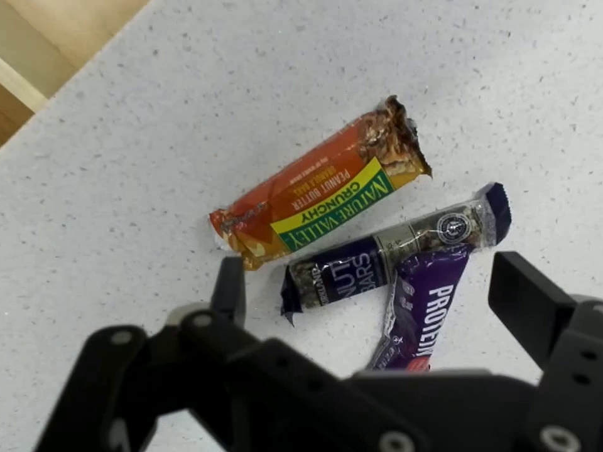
Going by depth from the camera, is the dark nut bar near (397, 243) the nearer one relative to the orange granola bar near (319, 188)?
Answer: no
what is distance between the dark nut bar near (397, 243) and the orange granola bar near (319, 188)
Answer: approx. 71 millimetres
Find the distance between the purple protein bar near (428, 301) and the camera.
Answer: approx. 278 millimetres
